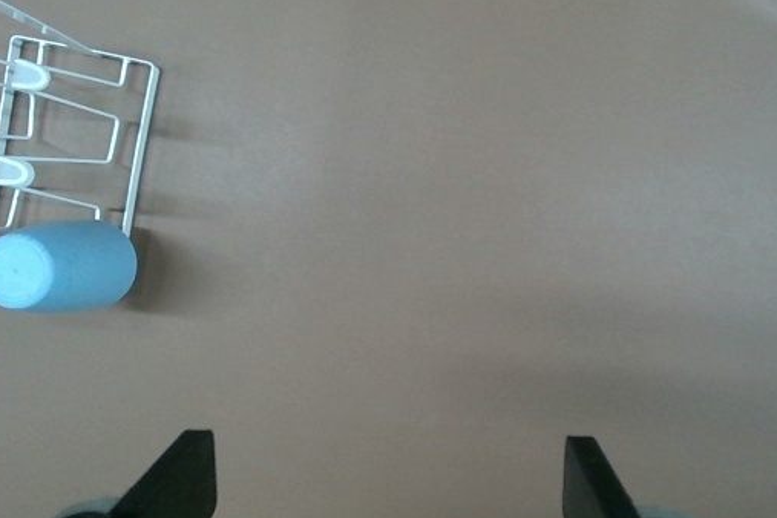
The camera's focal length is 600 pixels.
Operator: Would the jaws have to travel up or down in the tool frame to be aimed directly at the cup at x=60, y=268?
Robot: For pointing at the cup at x=60, y=268, the required vertical shift in gripper coordinates is up.
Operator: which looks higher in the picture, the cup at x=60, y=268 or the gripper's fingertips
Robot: In the picture, the cup at x=60, y=268 appears higher than the gripper's fingertips.
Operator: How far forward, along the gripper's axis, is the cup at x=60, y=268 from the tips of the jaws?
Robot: In the pointing direction, the distance still to close between the jaws and the cup at x=60, y=268 is 25 cm.
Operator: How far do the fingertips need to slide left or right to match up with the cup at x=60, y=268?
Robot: The left-right offset of the cup at x=60, y=268 with respect to the end effector is 25 cm to the left.
